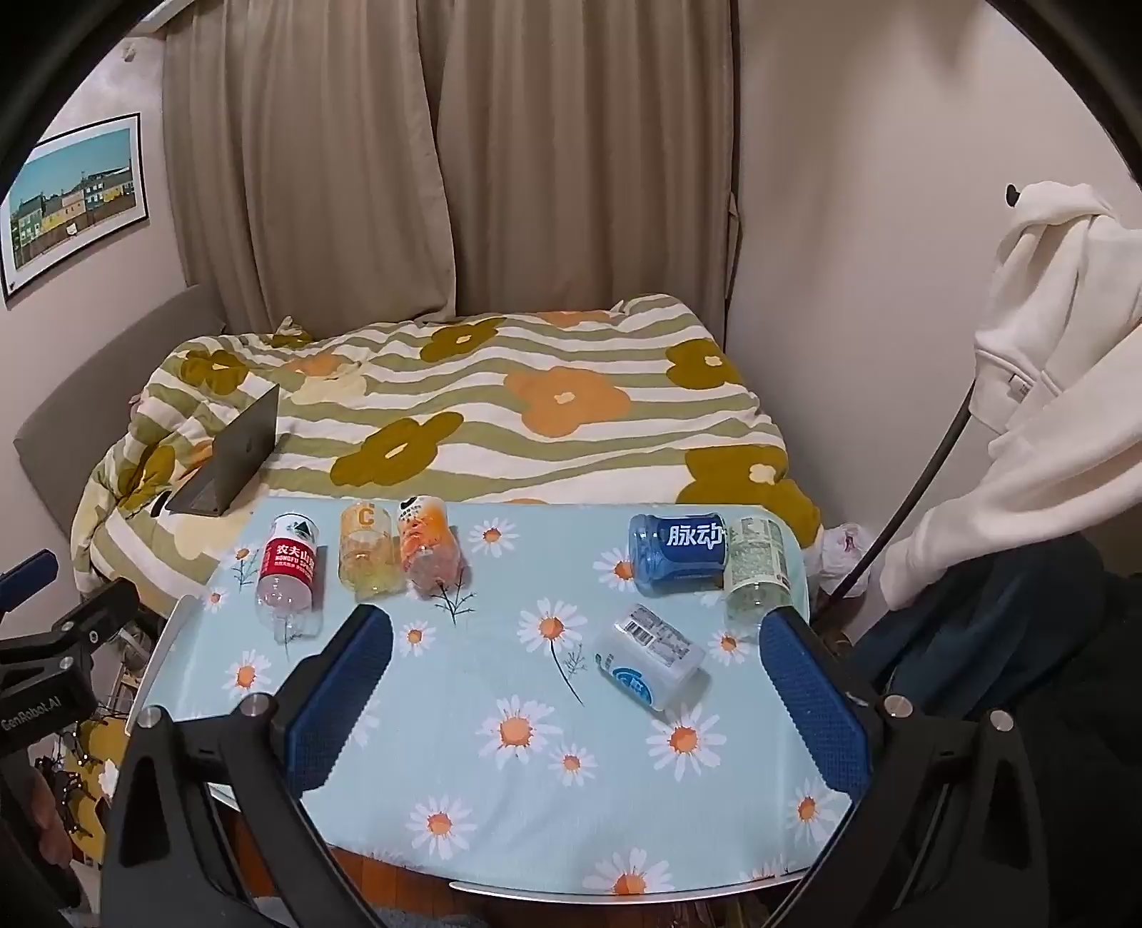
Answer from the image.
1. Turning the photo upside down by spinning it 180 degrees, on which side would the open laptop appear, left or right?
right
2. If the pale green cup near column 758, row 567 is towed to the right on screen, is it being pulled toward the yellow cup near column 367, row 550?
no
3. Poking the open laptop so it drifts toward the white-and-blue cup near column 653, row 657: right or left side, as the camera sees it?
left
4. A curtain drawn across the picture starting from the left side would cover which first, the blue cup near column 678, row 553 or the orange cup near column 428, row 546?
the orange cup
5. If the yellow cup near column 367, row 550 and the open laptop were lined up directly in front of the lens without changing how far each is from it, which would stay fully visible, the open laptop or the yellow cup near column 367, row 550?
the yellow cup
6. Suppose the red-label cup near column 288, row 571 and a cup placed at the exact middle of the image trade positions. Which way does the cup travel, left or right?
left
